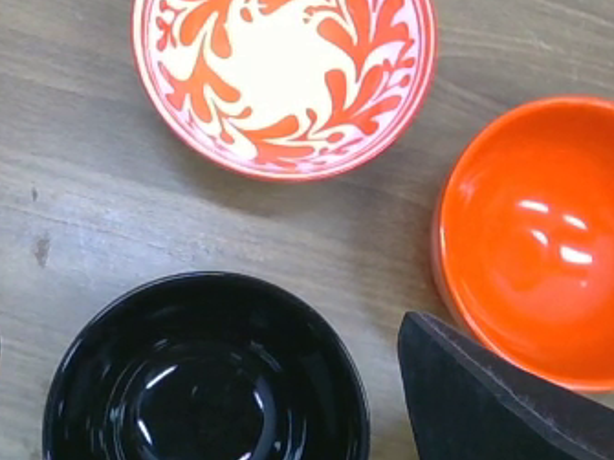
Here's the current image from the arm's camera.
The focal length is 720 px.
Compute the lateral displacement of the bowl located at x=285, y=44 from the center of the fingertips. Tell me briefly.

Approximately 32 mm to the right.

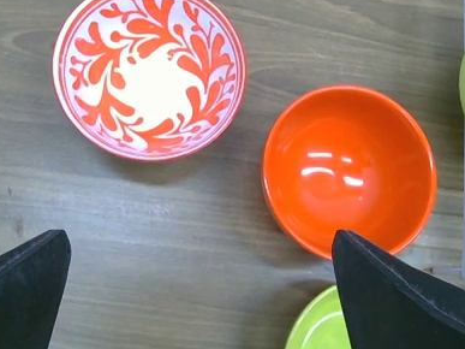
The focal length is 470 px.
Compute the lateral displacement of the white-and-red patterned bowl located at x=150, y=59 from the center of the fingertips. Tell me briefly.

Approximately 41 mm to the left.

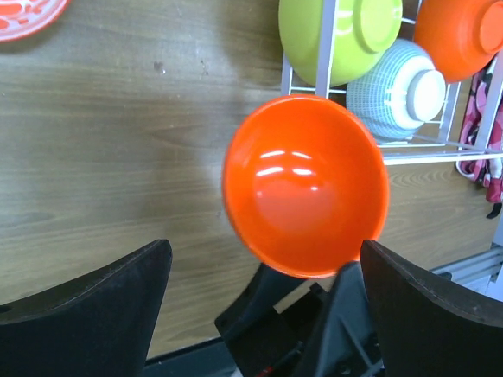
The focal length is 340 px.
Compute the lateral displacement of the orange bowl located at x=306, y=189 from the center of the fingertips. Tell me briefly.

Approximately 26 mm to the right.

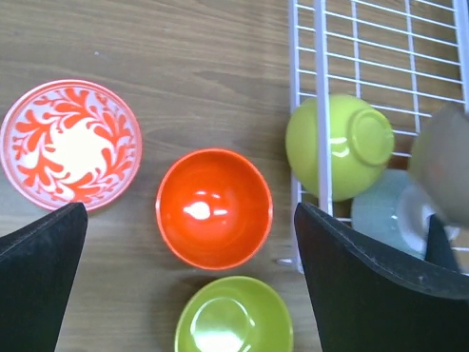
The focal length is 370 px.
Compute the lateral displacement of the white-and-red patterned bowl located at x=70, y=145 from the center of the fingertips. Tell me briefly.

Approximately 121 mm to the left.

